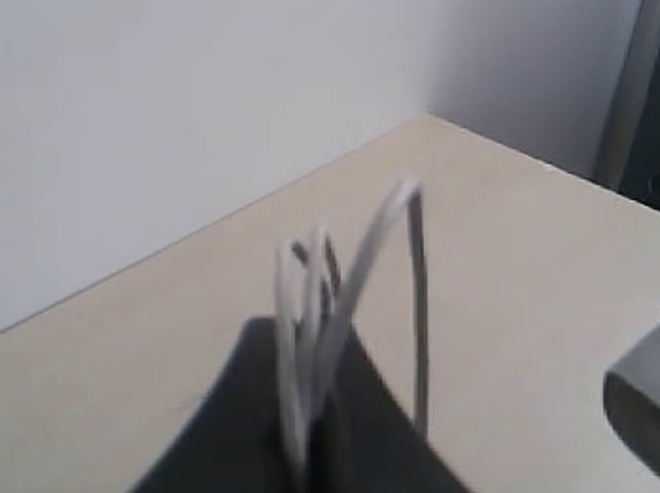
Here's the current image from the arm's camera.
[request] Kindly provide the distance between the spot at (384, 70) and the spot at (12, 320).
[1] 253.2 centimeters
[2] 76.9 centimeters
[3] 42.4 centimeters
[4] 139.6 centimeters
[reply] 3
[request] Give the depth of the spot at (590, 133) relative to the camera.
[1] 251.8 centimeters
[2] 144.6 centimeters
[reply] 2
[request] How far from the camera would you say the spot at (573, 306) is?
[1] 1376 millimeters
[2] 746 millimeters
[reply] 2
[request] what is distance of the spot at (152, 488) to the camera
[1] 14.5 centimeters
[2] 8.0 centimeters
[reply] 2
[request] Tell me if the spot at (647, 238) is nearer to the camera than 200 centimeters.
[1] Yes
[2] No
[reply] 1
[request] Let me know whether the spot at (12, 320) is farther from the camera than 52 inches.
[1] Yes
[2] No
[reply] 2
